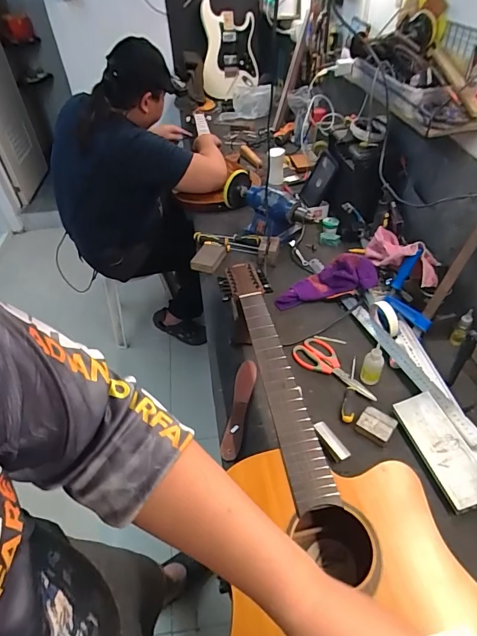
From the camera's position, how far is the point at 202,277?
1121 millimetres

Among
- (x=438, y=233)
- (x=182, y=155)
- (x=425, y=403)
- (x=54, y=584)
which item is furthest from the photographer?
(x=182, y=155)

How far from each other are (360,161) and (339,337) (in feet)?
1.654

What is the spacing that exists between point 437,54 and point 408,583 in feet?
3.477

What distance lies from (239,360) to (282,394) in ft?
0.772

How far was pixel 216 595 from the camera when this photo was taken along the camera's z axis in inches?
46.66

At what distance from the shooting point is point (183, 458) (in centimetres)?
34.9

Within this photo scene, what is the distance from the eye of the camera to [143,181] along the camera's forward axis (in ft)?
4.663

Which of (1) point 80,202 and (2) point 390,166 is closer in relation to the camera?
(2) point 390,166

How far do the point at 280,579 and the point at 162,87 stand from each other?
1490 mm

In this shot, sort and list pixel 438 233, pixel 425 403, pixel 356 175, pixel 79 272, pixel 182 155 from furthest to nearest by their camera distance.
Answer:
pixel 79 272 > pixel 182 155 > pixel 356 175 > pixel 438 233 > pixel 425 403

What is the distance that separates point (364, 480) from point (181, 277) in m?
1.531

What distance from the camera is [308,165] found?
5.141 feet

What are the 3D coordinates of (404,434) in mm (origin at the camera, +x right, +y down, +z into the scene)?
(303, 214, 723)

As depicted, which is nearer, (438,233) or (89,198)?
(438,233)

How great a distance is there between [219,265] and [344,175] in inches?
18.03

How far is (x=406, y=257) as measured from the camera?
87.5 cm

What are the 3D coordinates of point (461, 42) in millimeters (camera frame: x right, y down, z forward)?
(469, -580, 831)

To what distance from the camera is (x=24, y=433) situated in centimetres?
27.2

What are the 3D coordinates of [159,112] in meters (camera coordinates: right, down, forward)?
(-0.286, -0.743, 1.430)

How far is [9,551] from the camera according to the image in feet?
0.733

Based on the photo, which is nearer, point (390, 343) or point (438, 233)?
point (390, 343)

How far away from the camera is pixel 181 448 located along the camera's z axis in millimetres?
355
